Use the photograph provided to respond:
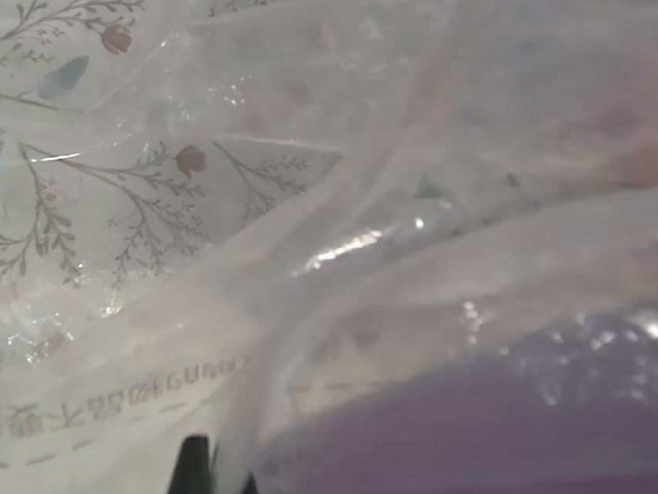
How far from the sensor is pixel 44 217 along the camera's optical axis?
8.54 inches

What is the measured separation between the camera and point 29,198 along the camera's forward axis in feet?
0.71

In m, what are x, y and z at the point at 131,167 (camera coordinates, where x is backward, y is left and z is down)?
(-0.238, 0.096, -0.035)

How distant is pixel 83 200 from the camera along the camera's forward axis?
0.23m

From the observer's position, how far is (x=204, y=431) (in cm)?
19.7

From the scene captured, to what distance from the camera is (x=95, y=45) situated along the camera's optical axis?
242 mm

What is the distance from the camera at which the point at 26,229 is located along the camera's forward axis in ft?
0.70

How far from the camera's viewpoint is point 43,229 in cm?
21.6

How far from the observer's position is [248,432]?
185 mm

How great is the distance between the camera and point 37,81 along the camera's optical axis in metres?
0.23

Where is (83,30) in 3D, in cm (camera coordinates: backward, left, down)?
(-24.1, 12.7, -10.5)
